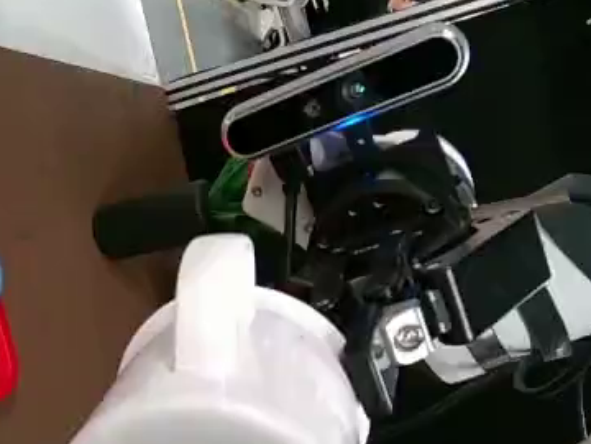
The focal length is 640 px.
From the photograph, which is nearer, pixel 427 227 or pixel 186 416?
pixel 186 416

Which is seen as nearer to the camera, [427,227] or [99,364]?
[427,227]

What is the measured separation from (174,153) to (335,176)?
1.098 metres

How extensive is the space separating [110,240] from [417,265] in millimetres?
797

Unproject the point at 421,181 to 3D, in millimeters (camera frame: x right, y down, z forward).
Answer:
(57, -18, 299)

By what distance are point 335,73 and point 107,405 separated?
0.205 metres

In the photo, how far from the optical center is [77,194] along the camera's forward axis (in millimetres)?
978

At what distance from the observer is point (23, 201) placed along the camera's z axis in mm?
848

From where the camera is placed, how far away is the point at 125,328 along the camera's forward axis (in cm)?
102.2

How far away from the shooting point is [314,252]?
12.10 inches

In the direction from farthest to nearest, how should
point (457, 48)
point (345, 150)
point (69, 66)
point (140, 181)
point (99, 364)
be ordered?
point (140, 181) > point (69, 66) > point (99, 364) > point (345, 150) > point (457, 48)

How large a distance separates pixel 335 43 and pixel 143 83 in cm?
39.2

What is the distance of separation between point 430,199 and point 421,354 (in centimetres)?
7.1

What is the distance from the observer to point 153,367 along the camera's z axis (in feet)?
0.422

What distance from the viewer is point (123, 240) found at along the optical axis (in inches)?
39.13

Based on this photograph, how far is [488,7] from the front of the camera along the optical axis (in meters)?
1.208

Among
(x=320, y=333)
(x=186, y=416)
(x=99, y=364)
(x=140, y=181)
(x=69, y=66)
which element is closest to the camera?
(x=186, y=416)

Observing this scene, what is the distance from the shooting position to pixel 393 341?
0.842 ft

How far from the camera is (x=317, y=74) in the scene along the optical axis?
0.969ft

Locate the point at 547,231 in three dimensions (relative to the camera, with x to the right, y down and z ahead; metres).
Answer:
(0.146, 0.006, 0.381)

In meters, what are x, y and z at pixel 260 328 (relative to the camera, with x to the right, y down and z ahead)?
(-0.008, 0.025, 0.149)

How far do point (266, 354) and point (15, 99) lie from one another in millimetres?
859

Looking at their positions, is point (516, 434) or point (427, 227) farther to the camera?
point (516, 434)
